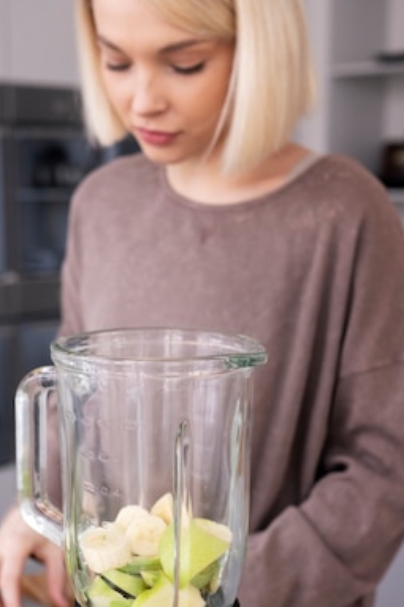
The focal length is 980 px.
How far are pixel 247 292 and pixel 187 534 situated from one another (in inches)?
16.3

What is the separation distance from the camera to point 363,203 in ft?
2.98

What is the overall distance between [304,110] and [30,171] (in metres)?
1.62

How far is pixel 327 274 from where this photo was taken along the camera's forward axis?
35.5 inches

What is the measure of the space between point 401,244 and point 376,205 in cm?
4

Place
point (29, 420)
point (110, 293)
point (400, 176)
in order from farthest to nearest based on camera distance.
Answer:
point (400, 176) > point (110, 293) > point (29, 420)

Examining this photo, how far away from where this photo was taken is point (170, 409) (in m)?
0.56

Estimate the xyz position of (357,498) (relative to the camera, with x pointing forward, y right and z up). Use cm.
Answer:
(85, 13, -17)

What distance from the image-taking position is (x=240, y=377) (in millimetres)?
569

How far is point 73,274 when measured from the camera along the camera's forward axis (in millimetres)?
1129

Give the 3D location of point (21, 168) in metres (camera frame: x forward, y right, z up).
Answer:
(2.47, -0.45, 0.34)

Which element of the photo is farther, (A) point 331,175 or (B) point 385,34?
(B) point 385,34

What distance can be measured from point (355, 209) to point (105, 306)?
0.28 metres

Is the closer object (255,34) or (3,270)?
(255,34)

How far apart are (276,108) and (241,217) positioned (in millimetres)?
110

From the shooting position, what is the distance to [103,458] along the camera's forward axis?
588 millimetres

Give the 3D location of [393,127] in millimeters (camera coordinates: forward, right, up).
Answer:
(3505, 674, 617)

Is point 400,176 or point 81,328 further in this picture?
point 400,176

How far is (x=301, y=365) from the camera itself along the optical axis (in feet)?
2.96

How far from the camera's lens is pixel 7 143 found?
7.98 ft

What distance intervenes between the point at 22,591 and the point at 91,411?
1.48 feet

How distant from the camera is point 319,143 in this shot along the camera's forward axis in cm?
334

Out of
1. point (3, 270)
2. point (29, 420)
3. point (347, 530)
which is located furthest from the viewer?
point (3, 270)
